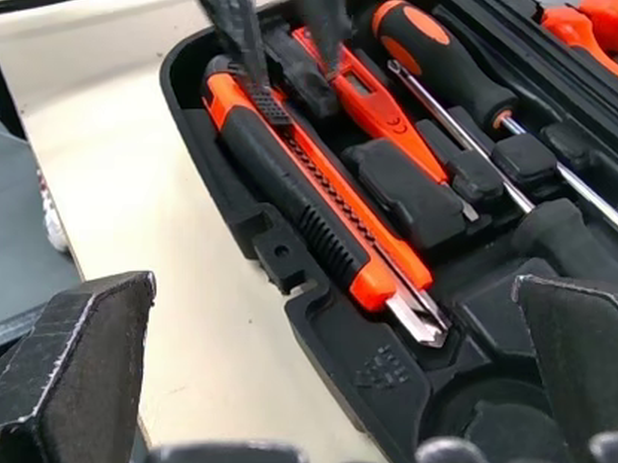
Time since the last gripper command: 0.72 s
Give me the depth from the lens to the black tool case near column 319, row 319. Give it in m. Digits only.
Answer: 0.186
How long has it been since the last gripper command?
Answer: 0.72 s
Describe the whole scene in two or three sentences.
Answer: An open black tool case sits on a pale, cream-coloured surface, holding orange and black tools in molded slots. A utility knife lies nearest the case's left edge, with screwdrivers beside it. Dark gripper parts show at the edges of the photo.
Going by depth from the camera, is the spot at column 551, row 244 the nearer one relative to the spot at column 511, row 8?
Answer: Yes
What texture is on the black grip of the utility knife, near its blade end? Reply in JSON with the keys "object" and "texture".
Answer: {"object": "utility knife grip", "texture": "raised parallel ridges"}
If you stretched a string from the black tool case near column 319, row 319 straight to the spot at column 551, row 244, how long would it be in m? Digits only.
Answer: 0.082
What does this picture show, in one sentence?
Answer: It shows a close view of an open black case of orange and black hand tools, seen from a gripper's camera.
